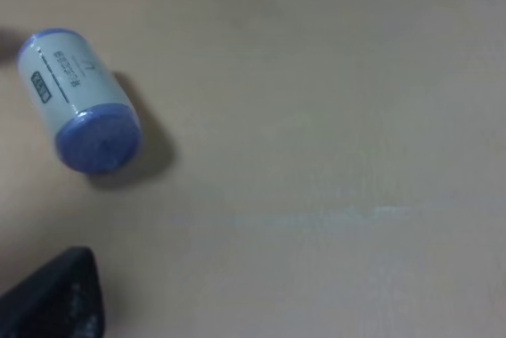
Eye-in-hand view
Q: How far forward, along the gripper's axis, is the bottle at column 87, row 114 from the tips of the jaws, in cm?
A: roughly 27.3 cm
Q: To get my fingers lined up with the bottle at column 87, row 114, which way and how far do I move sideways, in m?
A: left by 0.139 m
